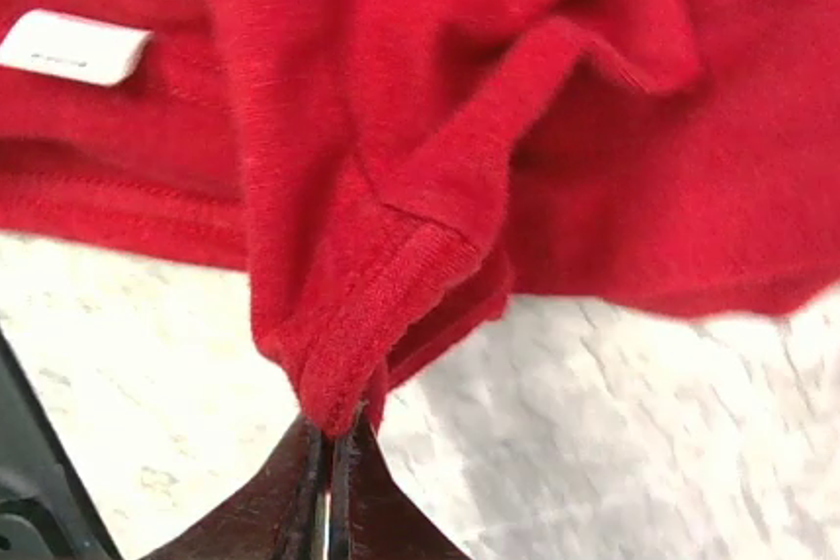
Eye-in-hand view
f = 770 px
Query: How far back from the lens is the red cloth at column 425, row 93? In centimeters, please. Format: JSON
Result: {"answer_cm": 15.7}
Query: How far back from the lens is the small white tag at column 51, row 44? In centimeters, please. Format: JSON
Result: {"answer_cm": 16.9}
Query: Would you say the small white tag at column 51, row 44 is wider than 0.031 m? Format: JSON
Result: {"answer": false}
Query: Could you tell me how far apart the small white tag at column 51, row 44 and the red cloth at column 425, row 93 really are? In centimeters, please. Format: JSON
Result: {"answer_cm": 8.4}
